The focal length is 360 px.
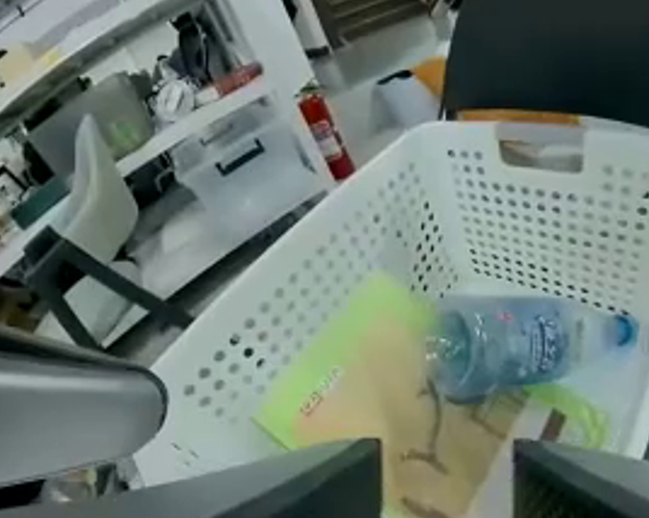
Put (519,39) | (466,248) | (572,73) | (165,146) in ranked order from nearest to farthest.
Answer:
(572,73) < (519,39) < (466,248) < (165,146)

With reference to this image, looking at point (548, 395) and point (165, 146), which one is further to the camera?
point (165, 146)

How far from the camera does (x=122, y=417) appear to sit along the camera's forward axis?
4.53 inches

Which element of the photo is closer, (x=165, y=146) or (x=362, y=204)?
(x=362, y=204)

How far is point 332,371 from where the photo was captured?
28.3 centimetres

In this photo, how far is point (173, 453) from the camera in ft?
0.724

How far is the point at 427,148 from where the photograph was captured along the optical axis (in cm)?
34.1

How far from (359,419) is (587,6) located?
0.365 m

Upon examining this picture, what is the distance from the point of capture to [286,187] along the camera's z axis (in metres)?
1.427

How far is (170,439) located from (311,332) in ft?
0.444

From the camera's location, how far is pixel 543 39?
0.798 feet

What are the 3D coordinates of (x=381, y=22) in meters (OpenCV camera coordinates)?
(0.474, -2.543, 3.550)

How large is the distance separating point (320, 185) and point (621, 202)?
131.3 centimetres

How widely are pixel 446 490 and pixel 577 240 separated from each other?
0.240 metres

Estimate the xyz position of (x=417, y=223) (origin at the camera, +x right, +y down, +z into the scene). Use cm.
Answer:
(9.4, -3.6, 36.6)

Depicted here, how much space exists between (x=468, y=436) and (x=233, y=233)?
4.259ft

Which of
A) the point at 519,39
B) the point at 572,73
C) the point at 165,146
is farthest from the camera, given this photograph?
the point at 165,146

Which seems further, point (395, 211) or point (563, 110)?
point (395, 211)

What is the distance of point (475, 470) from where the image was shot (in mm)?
227

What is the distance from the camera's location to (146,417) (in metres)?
0.123

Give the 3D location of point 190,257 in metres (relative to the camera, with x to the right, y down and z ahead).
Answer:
(-0.533, -0.005, 1.500)

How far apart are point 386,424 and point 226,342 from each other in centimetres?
13.0

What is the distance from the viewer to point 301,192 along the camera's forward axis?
1.462 meters
